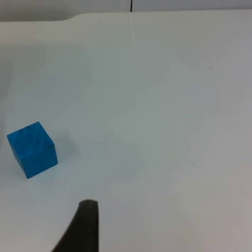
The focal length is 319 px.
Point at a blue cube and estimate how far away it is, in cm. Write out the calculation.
Location: (32, 149)
Edge pixels: (23, 127), (44, 170)
Apparent size = √((44 − 23)² + (170 − 127)²) = 48 px
Real size ≈ 6.8 cm
Distance = focal length × real size / apparent size = 319 × 6.8 / 48 = 45.2 cm
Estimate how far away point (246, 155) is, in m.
0.467
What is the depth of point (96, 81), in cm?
57.8
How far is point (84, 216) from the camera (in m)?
0.099
